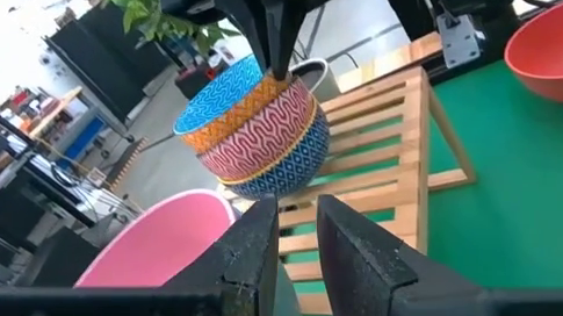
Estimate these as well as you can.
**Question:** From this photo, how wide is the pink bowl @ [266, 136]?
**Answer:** roughly 3.8 centimeters

